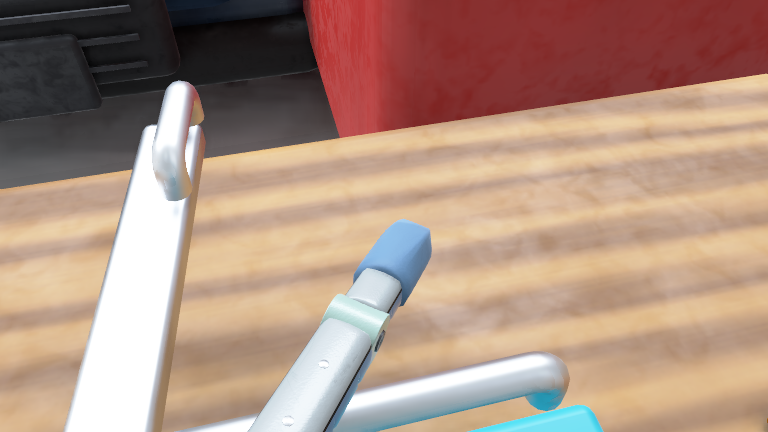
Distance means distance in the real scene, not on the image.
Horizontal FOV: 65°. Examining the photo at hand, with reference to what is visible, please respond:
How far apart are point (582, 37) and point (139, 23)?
40.23 inches

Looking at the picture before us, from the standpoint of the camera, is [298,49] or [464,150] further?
[298,49]

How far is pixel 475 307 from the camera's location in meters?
0.423

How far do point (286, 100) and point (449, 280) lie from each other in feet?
5.163

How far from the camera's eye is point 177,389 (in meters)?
0.379

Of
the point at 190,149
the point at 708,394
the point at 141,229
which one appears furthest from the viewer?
the point at 708,394

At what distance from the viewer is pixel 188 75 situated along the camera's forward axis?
1.581 meters

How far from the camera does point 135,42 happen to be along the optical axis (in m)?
1.408

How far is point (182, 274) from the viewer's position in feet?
0.992

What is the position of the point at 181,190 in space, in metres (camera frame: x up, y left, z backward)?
(0.013, 0.103, -0.309)

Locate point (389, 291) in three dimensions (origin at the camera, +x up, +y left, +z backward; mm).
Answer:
(-18, -1, -142)

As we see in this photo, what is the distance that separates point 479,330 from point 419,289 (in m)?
0.052

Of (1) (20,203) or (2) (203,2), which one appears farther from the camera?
(2) (203,2)

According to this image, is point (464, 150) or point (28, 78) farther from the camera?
point (28, 78)

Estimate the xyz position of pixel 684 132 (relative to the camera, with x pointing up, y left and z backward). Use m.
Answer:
(0.076, -0.275, -0.554)

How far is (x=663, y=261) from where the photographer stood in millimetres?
453

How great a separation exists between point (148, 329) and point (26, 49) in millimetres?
1326

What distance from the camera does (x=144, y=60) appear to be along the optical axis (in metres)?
1.433

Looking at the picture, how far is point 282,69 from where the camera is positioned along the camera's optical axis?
1641mm

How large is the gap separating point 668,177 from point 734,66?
524mm

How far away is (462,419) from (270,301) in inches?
6.01

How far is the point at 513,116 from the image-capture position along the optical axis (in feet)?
1.860

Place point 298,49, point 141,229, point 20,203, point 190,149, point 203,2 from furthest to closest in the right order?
point 298,49
point 203,2
point 20,203
point 190,149
point 141,229
